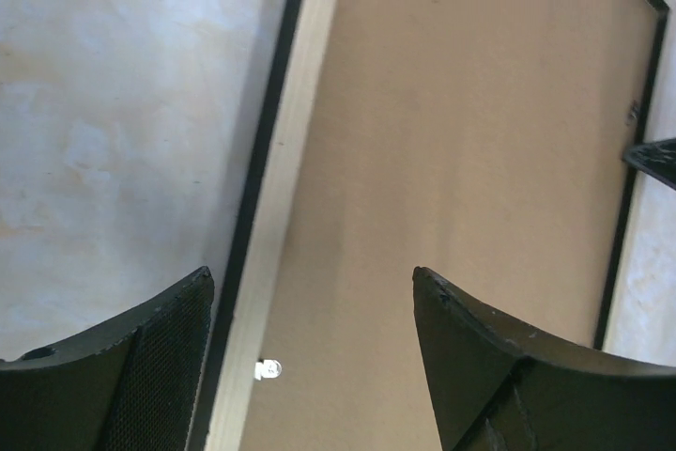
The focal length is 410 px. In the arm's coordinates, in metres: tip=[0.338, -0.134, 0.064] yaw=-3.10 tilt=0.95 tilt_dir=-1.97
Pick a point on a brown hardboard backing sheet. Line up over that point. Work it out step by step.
Brown hardboard backing sheet: at (463, 178)
Going straight down, the gripper lands at: (264, 264)
Gap right in the picture: about 0.131 m
Gap up in the picture: about 0.045 m
Picture right, in the arm's axes = (cos(yaw), sin(yaw)) = (cos(-3.10), sin(-3.10)) = (-0.999, -0.042)
Picture up, in the arm's axes = (-sin(yaw), cos(yaw)) = (0.042, -0.999)
Move = gap right * picture right + gap up * picture up = 0.131 * (-0.999, -0.042) + 0.045 * (0.042, -0.999) = (-0.129, -0.050) m
Target = tip + move = (0.338, -0.134) + (-0.129, -0.050) = (0.209, -0.184) m
Length of the move = sqrt((-0.129)^2 + (-0.050)^2) = 0.138 m
Lined up to begin with (within 0.02 m)? 0.138 >= 0.02, so no
